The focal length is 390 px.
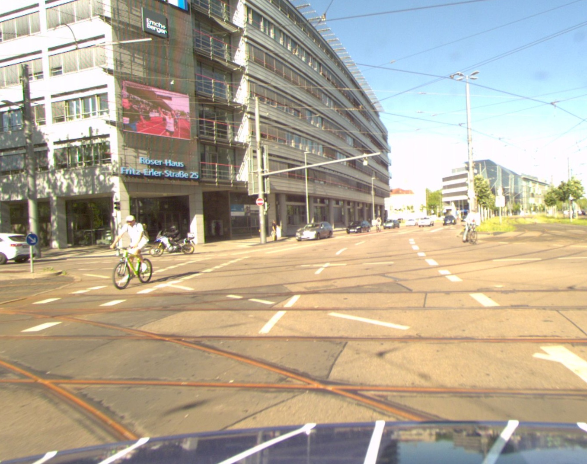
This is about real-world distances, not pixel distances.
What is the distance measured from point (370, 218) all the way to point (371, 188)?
6.09m

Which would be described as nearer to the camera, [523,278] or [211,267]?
[523,278]

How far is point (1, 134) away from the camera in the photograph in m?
34.6

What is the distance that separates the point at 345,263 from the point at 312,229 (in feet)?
59.5

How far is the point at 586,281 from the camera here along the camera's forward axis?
767 centimetres

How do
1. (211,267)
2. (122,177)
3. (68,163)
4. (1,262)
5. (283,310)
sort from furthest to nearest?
(68,163), (122,177), (1,262), (211,267), (283,310)

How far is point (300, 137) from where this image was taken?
42.0 m

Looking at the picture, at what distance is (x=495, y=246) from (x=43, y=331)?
1585 centimetres

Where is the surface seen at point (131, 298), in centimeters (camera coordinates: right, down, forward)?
(-351, 151, 1014)

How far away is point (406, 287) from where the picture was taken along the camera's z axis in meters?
8.69

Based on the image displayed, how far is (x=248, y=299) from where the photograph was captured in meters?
8.94

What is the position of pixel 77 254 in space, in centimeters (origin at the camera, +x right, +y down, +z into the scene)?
(-1254, 133, 2752)

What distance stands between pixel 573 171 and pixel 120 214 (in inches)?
2202

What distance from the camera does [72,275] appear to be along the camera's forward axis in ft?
50.9

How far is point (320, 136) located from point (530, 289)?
40390mm

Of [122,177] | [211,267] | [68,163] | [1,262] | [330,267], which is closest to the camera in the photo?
[330,267]

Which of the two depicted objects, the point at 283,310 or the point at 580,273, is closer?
the point at 283,310

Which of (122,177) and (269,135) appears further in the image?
(269,135)

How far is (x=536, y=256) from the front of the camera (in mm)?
12385

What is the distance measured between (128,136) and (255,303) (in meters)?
24.1

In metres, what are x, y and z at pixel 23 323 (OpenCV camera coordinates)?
(-4.61, 1.62, 8.33)

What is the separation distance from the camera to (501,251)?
47.3 feet

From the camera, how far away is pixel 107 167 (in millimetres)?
27267
